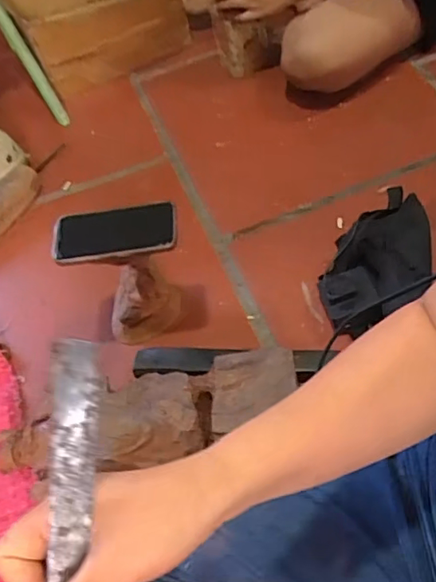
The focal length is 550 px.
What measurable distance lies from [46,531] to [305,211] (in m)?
0.714

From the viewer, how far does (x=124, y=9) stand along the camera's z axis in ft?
3.461

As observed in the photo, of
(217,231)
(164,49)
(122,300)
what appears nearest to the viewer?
(122,300)

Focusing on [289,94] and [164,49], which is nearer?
[289,94]

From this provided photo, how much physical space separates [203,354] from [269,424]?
0.442 m

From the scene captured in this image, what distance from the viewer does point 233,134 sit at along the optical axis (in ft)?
3.383

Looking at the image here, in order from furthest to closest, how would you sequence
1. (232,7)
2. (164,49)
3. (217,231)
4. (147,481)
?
(164,49)
(232,7)
(217,231)
(147,481)

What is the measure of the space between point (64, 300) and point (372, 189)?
52.5 centimetres

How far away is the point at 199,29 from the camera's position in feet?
3.996

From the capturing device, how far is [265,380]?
635mm

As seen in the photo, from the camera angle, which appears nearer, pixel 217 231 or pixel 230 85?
pixel 217 231

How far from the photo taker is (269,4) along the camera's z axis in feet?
3.328

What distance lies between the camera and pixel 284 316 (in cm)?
80.2

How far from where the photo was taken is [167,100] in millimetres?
1082

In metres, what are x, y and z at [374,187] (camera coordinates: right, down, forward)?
(0.259, -0.168, 0.910)

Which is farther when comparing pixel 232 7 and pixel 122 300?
pixel 232 7

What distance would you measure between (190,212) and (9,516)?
527 mm

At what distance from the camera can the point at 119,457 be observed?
2.034 ft

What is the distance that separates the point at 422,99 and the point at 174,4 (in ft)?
1.617

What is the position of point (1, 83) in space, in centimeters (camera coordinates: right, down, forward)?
(-45.2, -43.3, 129.4)

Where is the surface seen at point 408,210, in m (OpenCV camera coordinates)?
(0.268, -0.112, 0.765)

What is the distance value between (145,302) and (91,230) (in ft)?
0.461

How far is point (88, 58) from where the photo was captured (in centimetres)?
112.2
